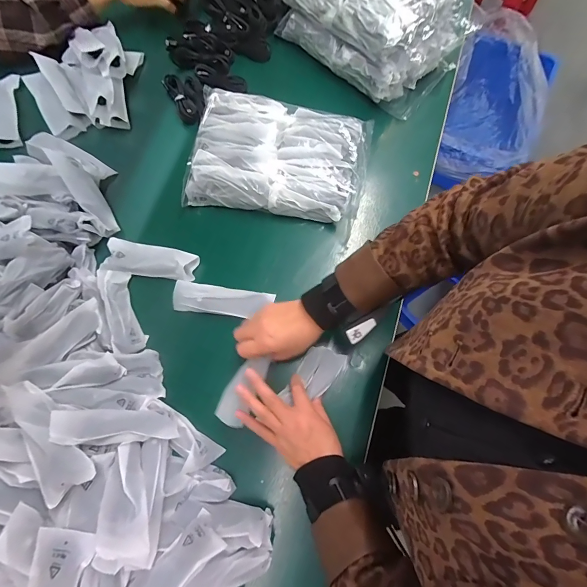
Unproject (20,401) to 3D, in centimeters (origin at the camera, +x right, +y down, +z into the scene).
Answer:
(-33.0, 13.1, 40.6)

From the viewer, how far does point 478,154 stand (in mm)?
1236

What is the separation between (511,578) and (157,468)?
402mm

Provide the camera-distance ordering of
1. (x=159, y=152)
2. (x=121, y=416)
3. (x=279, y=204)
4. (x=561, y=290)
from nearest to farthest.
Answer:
(x=561, y=290)
(x=121, y=416)
(x=279, y=204)
(x=159, y=152)

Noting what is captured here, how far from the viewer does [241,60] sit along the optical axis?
676mm

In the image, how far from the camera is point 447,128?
1.512 metres

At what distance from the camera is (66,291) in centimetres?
51.7

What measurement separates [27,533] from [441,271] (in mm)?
534

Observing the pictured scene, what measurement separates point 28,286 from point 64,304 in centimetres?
5.5

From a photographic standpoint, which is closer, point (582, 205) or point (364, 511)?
point (582, 205)

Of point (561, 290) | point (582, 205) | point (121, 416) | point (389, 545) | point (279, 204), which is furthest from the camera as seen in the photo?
point (279, 204)

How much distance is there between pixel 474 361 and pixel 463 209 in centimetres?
16.9

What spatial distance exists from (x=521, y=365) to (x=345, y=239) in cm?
44.1

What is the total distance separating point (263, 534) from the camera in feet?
1.387

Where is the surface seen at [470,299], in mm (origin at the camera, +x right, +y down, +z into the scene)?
(138, 5, 262)

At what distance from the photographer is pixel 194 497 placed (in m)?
0.458

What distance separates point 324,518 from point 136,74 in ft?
2.722

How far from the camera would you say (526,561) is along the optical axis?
16.4 cm

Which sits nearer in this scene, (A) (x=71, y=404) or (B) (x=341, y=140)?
(A) (x=71, y=404)

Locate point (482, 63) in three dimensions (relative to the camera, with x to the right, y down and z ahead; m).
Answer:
(0.786, -0.955, 1.412)

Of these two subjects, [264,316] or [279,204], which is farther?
[279,204]

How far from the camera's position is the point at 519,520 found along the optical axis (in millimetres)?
170

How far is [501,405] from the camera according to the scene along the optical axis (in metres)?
0.204
